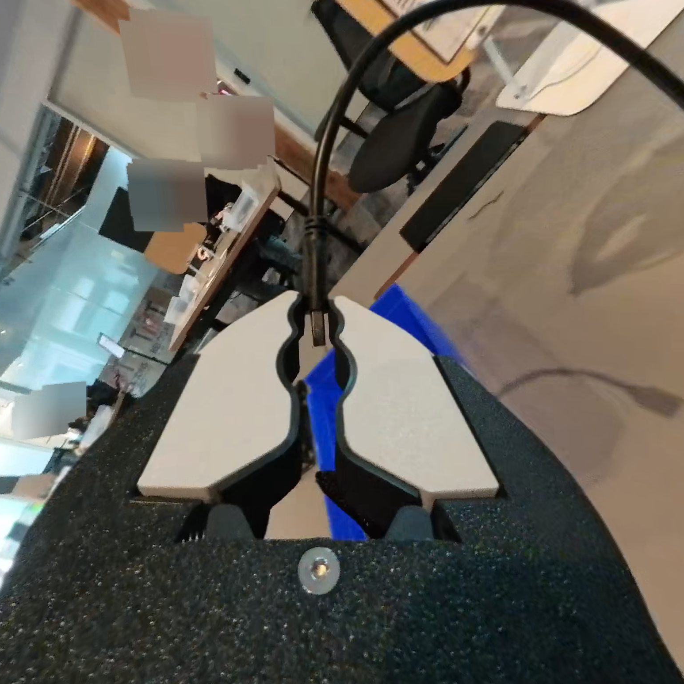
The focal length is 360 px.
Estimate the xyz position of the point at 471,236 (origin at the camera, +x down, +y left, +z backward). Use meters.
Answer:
(-0.168, -0.202, -0.569)

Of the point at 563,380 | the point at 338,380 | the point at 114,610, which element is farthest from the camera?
the point at 563,380

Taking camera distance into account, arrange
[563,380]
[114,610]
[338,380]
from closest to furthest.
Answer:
[114,610]
[338,380]
[563,380]

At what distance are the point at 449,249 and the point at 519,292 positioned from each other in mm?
170

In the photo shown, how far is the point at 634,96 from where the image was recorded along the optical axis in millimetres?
450

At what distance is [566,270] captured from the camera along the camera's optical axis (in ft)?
1.402

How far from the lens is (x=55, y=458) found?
356.3 centimetres

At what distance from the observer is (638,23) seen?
1.589ft

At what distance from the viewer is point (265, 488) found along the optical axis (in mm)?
69

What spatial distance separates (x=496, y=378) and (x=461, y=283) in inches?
6.66

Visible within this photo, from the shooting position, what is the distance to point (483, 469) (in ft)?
0.227

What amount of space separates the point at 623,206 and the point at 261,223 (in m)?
1.691

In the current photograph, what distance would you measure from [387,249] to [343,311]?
666mm

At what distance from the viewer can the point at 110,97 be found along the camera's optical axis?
3006 mm

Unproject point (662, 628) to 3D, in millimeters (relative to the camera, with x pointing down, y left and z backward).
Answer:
(195, -218, -269)

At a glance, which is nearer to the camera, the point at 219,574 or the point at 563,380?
the point at 219,574

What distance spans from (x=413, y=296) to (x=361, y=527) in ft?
1.211

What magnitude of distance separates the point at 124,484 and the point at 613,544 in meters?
0.081

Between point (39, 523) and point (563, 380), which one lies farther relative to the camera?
point (563, 380)

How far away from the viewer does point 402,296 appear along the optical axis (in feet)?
1.671

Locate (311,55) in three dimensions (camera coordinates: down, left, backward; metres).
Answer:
(-2.665, 0.289, -3.163)

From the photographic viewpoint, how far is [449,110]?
4.680ft
